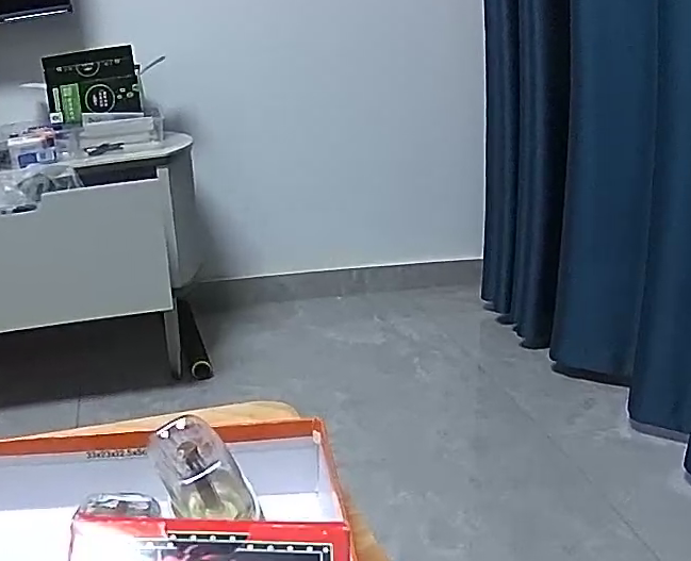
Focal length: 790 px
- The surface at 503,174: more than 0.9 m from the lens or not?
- Yep
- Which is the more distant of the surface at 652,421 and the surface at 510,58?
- The surface at 510,58 is more distant.
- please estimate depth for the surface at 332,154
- It's roughly 1.86 m from the lens.
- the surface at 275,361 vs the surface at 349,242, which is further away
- The surface at 349,242 is the more distant one.
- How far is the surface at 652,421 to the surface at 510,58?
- Estimated: 0.80 m.
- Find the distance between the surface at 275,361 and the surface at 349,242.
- I'd say 0.44 m.
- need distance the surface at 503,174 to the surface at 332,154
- About 0.40 m apart.
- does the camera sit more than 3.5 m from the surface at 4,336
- Nope
